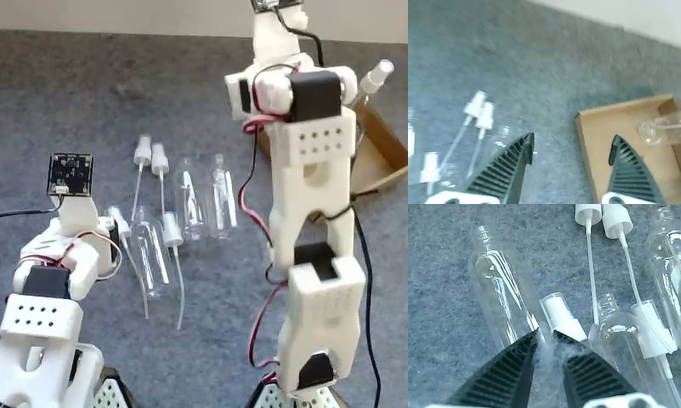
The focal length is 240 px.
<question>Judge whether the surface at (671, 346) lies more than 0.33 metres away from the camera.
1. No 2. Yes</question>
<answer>1. No</answer>
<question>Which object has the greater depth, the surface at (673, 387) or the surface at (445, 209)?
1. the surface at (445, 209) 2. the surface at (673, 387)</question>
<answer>1. the surface at (445, 209)</answer>
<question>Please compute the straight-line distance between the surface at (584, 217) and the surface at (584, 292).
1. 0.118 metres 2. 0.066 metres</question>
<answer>2. 0.066 metres</answer>
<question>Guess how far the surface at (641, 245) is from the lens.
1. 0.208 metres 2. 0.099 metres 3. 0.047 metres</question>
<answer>1. 0.208 metres</answer>
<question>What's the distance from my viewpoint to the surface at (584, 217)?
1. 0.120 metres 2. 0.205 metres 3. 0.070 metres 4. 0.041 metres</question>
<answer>2. 0.205 metres</answer>
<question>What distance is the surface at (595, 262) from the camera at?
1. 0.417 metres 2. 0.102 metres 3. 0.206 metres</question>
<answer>3. 0.206 metres</answer>
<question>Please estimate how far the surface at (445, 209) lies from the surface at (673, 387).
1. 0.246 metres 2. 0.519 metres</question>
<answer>1. 0.246 metres</answer>
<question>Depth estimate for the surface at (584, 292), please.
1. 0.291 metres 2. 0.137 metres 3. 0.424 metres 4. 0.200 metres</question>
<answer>4. 0.200 metres</answer>
